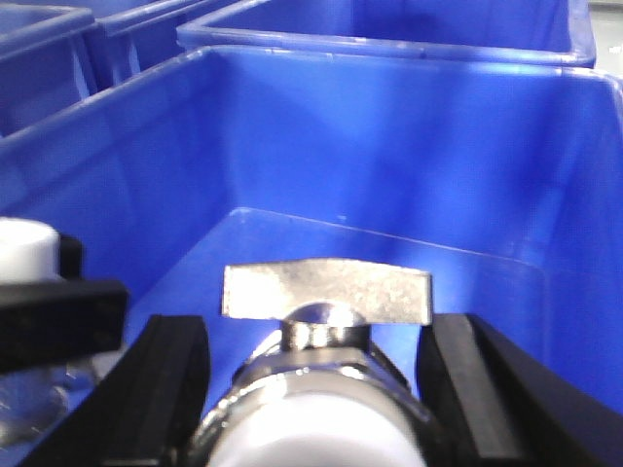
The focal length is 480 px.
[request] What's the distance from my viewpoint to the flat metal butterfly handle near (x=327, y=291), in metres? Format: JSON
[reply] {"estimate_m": 0.107}
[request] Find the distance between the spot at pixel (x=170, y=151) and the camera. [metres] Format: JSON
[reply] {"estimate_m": 0.389}
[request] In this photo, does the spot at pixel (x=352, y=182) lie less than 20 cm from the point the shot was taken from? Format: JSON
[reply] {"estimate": false}
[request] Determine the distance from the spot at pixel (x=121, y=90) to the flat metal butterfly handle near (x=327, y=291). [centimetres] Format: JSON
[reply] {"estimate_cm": 28.0}
